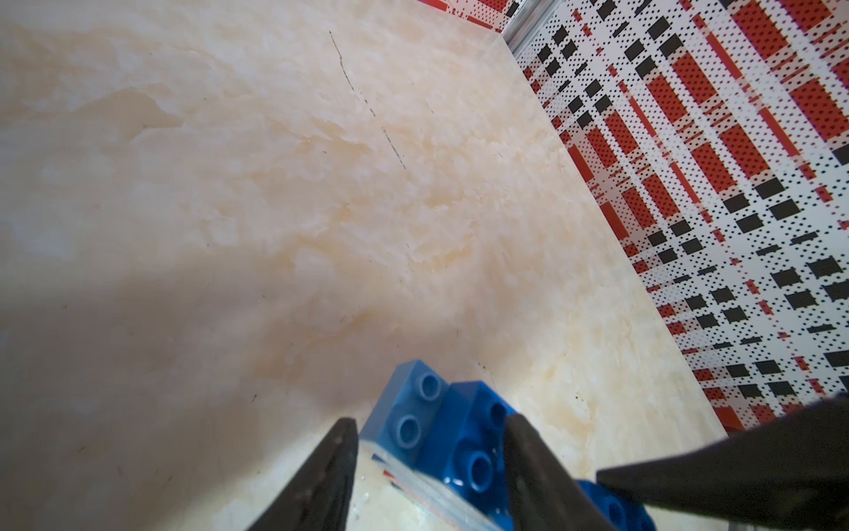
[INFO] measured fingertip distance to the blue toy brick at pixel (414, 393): 2 centimetres
